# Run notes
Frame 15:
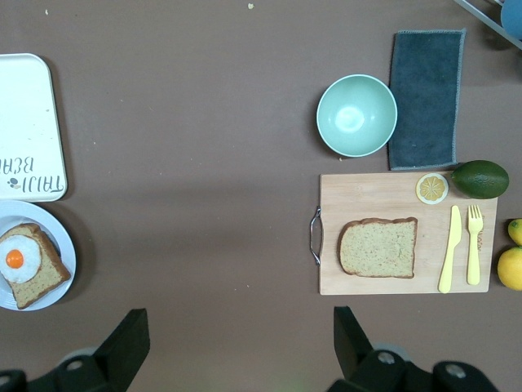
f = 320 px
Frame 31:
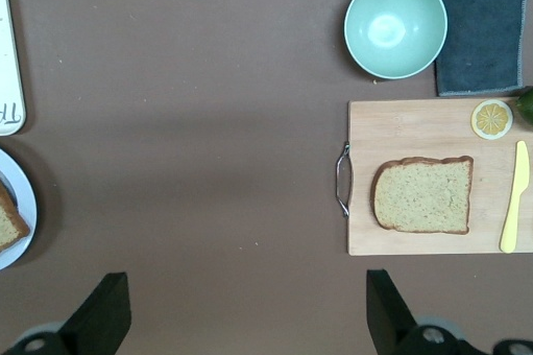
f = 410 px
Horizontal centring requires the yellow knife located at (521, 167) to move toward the left.
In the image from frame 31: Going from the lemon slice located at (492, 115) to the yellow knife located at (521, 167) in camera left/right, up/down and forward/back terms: 5.1 cm to the right, 7.6 cm down and 1.4 cm forward.
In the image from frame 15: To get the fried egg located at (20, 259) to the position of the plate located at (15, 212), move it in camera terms 1.1 cm to the left, 8.6 cm up and 0.1 cm forward.
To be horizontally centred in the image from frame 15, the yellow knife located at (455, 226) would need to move left.
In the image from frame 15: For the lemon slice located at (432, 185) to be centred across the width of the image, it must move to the left.
